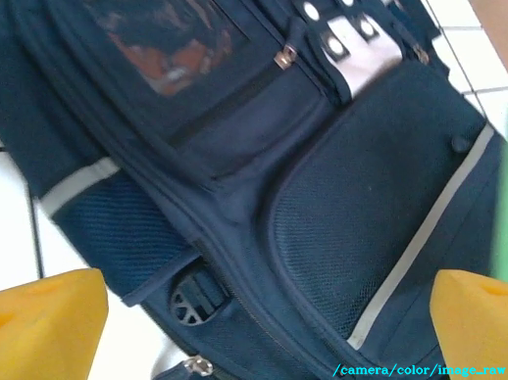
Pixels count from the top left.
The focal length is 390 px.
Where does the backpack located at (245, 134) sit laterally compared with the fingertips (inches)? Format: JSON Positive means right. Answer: {"right_in": -0.5}
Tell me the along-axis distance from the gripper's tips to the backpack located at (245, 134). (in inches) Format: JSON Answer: {"estimate_in": 5.8}
